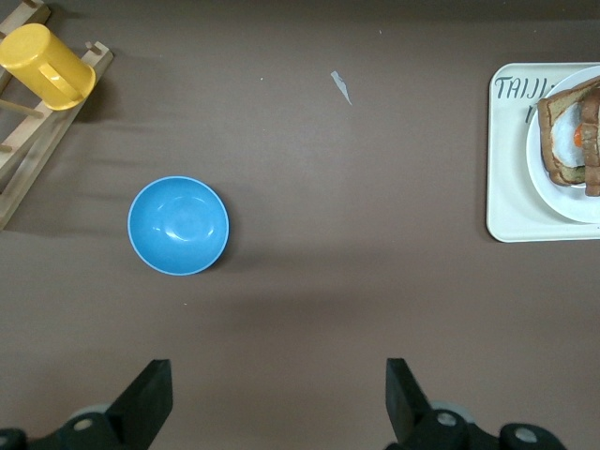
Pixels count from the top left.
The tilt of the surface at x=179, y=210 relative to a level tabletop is 12°.
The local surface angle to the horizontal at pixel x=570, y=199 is 5°.
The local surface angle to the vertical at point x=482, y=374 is 90°.
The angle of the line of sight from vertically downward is 5°.
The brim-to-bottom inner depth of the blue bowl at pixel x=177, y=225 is 0.04 metres.
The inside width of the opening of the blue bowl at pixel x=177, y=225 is 0.12 metres.
